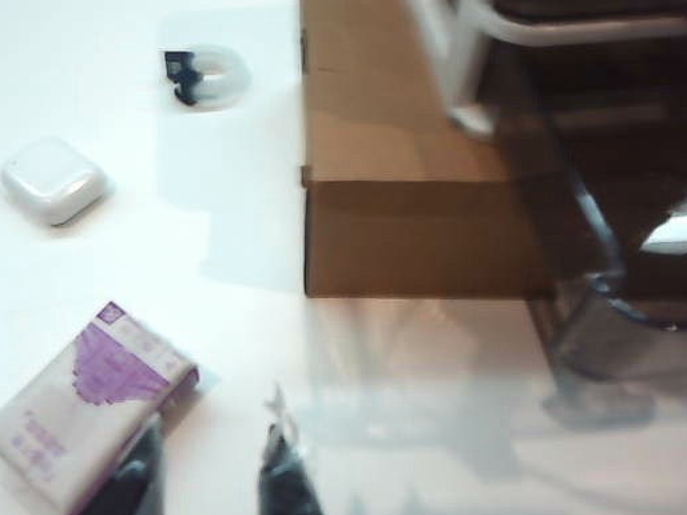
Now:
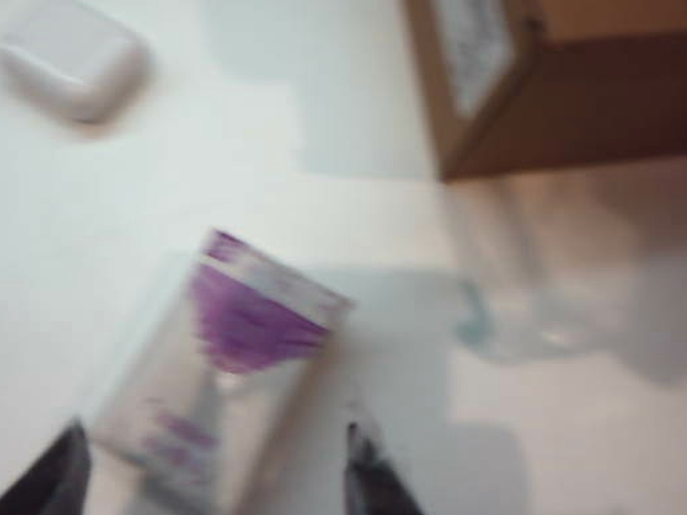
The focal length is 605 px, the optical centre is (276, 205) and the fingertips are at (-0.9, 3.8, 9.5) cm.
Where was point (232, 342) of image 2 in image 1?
[95, 379]
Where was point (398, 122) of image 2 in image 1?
[283, 248]
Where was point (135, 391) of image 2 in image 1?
[20, 405]
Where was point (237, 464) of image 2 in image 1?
[76, 470]
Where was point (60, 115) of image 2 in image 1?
[38, 220]
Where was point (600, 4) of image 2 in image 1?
[354, 160]
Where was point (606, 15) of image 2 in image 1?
[356, 167]
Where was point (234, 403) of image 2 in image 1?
[85, 424]
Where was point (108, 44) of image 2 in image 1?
[76, 174]
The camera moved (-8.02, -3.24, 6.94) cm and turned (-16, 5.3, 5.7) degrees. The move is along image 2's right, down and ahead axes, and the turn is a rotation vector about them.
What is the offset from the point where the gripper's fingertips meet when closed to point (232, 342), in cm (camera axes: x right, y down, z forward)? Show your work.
Match in image 1: (95, 379)
Lens distortion: small
Without the rotation = (95, 379) rotated by (16, -5.3, -5.7) degrees = (51, 228)
Shift in x = 51 − 232 = -181 px
Pixels from centre = 51 − 276 = -225 px
Depth = (focal length × move right − pixels from centre × move ahead) / shift = (605 × (-8.02) − (-225) × 6.94) / (-181) = (-4852.1 − (-1561.5)) / (-181) = -3290.6 / (-181) = 18.2 cm
Right of the camera = (x − centre x) × depth / focal length = (232 − 276) × 18.2 / 605 = -1.3 cm
Down from the camera = (y − centre y) × depth / focal length = (342 − 205) × 18.2 / 605 = 4.1 cm
From the fingertips = (right, down, depth) − fingertips = (-1.3, 4.1, 18.2) − (-0.9, 3.8, 9.5) = (-0.4, 0.3, 8.7) cm
Between the fingers? no
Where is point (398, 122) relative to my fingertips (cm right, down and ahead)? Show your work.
Match in image 1: (283, 248)
Lens distortion: small
Without the rotation = (283, 248) rotated by (16, -5.3, -5.7) degrees = (222, 79)
Shift in x = 222 − 398 = -176 px
Pixels from centre = 222 − 276 = -54 px
Depth = (focal length × move right − pixels from centre × move ahead) / shift = (605 × (-8.02) − (-54) × 6.94) / (-176) = (-4852.1 − (-374.76)) / (-176) = -4477.34 / (-176) = 25.4 cm
Right of the camera = (x − centre x) × depth / focal length = (398 − 276) × 25.4 / 605 = 5.1 cm
Down from the camera = (y − centre y) × depth / focal length = (122 − 205) × 25.4 / 605 = -3.5 cm
From the fingertips = (right, down, depth) − fingertips = (5.1, -3.5, 25.4) − (-0.9, 3.8, 9.5) = (6.0, -7.3, 15.9) cm
Between the fingers? no
